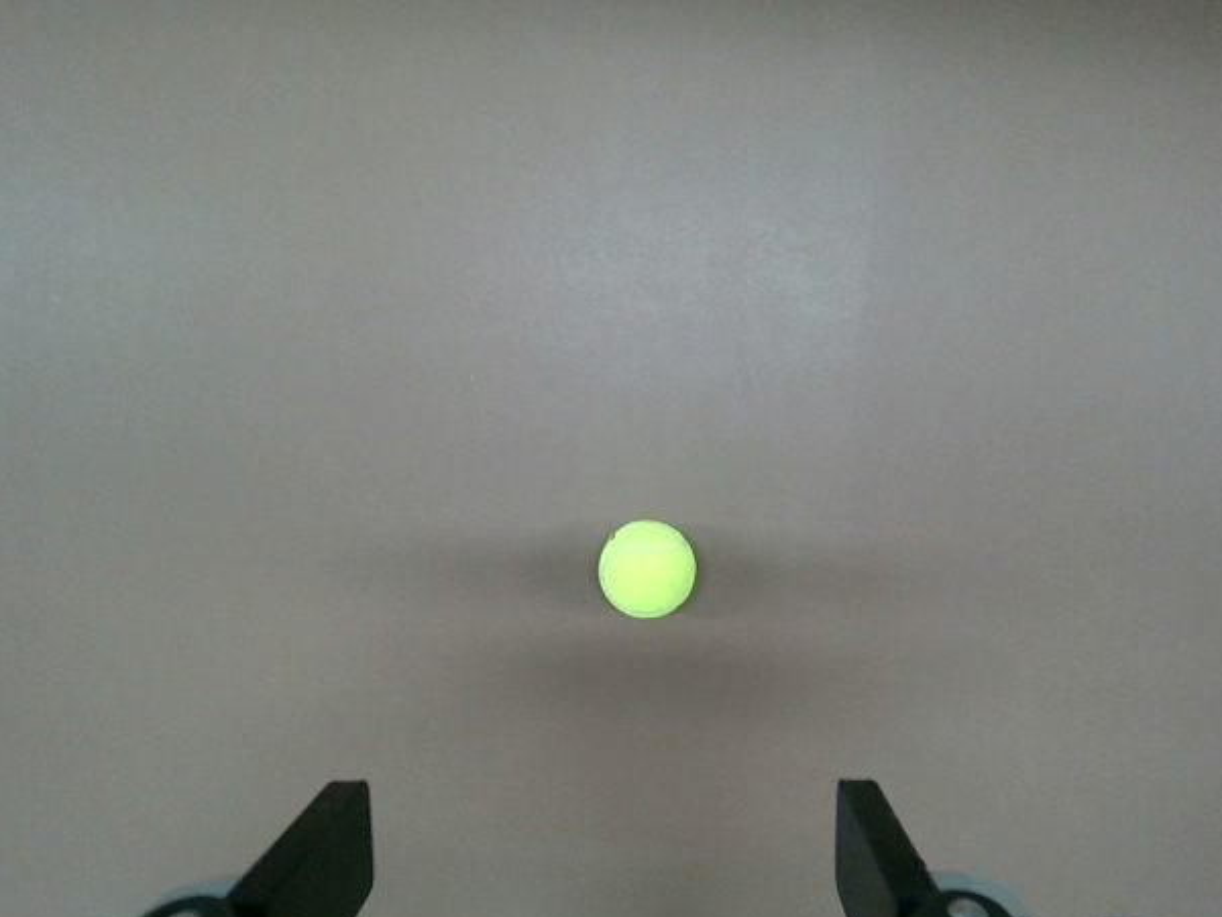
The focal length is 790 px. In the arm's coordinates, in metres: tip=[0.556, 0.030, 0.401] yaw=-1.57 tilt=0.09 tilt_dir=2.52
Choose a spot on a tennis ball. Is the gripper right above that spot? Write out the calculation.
Tennis ball: at (646, 559)
Spot straight below the gripper: (671, 495)
Gap right in the picture ≈ -0.010 m
Gap up in the picture ≈ -0.020 m
Picture right, in the arm's axes = (cos(yaw), sin(yaw)) = (cos(-1.57), sin(-1.57)) = (0.001, -1.000)
Picture up, in the arm's axes = (-sin(yaw), cos(yaw)) = (1.000, 0.001)
Move = gap right * picture right + gap up * picture up = -0.010 * (0.001, -1.000) + (-0.020) * (1.000, 0.001) = (-0.020, 0.010) m
New position = tip + move = (0.556, 0.030) + (-0.020, 0.010) = (0.536, 0.040) m
Distance to move = sqrt((-0.020)^2 + 0.010^2) = 0.022 m
Lined up (within 0.02 m)? 0.022 >= 0.02, so no
